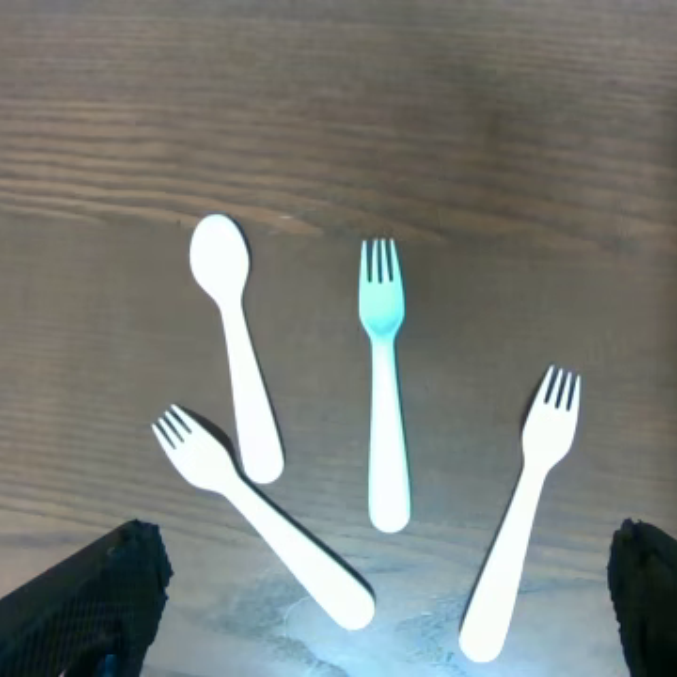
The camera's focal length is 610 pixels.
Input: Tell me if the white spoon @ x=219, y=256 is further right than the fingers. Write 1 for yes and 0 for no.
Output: 0
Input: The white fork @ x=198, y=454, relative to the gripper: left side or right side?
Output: left
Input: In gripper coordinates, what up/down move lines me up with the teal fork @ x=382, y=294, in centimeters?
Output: down by 5.7
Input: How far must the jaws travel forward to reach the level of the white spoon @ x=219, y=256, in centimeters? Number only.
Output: 27.3
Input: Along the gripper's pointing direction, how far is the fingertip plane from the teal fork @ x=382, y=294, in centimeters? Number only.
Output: 25.2
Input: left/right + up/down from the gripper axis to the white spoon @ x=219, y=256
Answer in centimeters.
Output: left by 9.5, down by 4.2
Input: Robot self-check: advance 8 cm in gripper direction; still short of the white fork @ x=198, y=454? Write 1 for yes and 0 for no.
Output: 1
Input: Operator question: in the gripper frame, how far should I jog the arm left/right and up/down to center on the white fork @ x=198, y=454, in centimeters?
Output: left by 10.1, down by 13.3
